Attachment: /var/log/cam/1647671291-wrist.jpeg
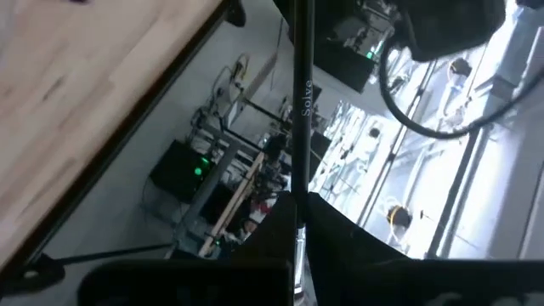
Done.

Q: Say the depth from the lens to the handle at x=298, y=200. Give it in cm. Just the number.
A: 10
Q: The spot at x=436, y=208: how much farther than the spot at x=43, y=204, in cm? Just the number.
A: 280
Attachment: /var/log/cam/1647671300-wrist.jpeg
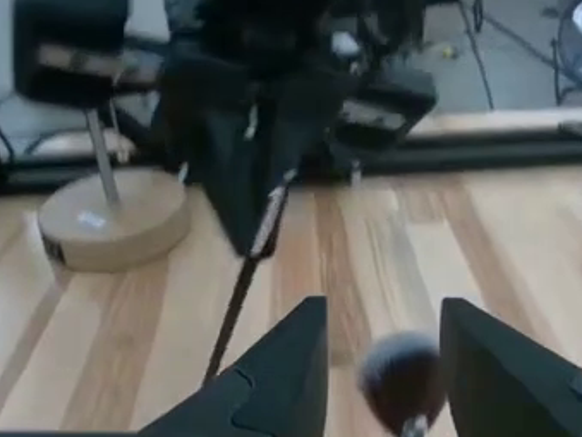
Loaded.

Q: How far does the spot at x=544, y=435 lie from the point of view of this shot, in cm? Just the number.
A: 6
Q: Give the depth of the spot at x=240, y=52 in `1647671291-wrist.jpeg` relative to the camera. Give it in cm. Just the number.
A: 313
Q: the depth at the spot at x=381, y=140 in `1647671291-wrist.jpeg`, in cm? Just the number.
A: 417
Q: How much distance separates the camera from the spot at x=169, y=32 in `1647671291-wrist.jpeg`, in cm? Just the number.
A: 44
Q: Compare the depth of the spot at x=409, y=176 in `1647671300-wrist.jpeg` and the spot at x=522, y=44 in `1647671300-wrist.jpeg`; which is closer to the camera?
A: spot at x=409, y=176 in `1647671300-wrist.jpeg`
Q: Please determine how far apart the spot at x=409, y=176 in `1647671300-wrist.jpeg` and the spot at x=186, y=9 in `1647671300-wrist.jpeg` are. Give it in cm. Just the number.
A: 43
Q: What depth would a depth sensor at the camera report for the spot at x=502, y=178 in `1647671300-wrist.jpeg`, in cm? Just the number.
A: 62
